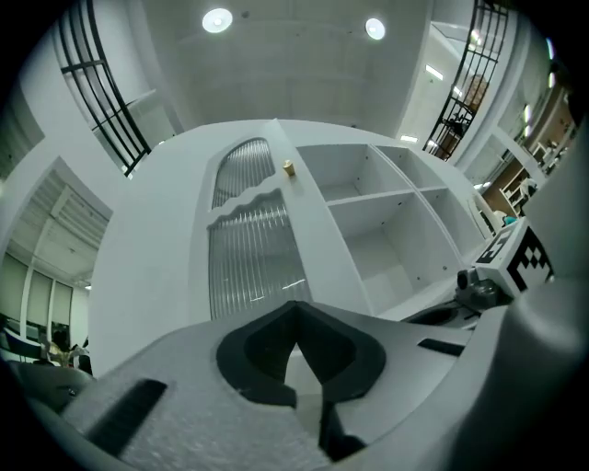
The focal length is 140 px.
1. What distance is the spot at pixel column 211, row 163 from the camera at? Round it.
~17 inches
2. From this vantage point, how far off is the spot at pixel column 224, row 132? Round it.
~47 inches
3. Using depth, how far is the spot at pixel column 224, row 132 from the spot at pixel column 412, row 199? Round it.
~68 inches
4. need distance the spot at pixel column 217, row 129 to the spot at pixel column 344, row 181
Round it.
~64 inches
